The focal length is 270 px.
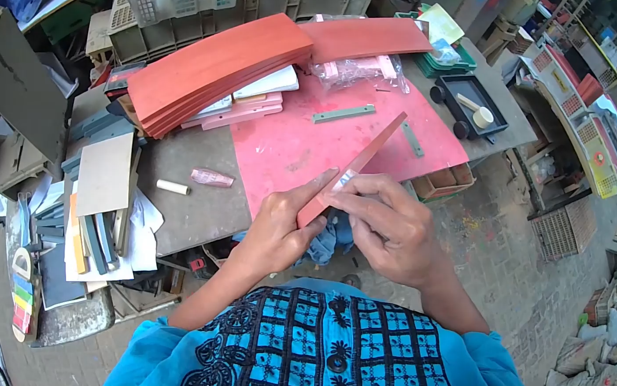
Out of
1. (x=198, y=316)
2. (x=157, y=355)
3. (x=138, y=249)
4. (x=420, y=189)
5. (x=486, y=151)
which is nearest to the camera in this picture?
(x=157, y=355)

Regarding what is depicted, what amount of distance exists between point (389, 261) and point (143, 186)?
1.889 ft

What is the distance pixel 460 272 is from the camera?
133.1cm

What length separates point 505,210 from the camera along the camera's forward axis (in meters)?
1.50

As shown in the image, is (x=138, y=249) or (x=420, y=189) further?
(x=420, y=189)

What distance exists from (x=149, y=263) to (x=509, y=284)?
1964 millimetres

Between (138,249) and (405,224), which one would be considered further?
(138,249)

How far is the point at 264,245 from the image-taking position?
26.5 cm

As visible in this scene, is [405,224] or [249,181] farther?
[249,181]

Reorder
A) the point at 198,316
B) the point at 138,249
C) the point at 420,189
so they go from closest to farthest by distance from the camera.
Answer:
the point at 198,316 → the point at 138,249 → the point at 420,189

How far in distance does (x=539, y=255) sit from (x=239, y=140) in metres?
2.17

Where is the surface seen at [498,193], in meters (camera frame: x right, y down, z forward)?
(1.337, -0.010, 1.566)

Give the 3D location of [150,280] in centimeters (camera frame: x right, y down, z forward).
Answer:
(-70.5, 37.9, 101.0)

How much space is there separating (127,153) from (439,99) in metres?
0.87

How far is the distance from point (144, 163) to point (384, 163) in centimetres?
59.2

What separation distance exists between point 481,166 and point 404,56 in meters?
1.17

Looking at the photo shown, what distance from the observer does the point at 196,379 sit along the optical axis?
0.17 metres

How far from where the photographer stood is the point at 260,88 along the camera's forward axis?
56.8 centimetres

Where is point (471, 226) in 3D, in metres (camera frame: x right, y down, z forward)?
(1.012, 0.195, 1.454)

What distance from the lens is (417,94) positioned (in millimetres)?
738

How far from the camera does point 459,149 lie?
0.70m

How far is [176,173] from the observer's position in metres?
0.58

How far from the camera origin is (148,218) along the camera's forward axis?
52.8cm
